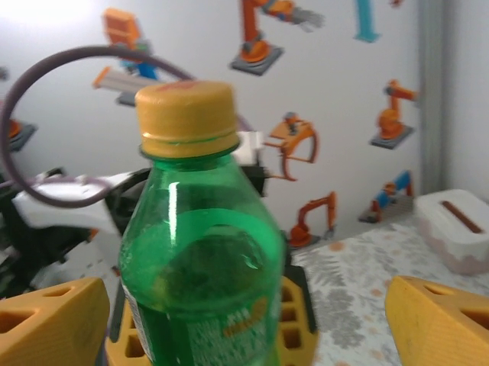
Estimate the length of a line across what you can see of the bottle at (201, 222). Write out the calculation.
True size ~ 5.1 cm
Opposite edges: (129, 222), (275, 222)
Size in the image = 275 - 129 = 146 px
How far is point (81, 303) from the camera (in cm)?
8.0
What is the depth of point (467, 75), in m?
0.704
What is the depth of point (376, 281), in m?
0.665
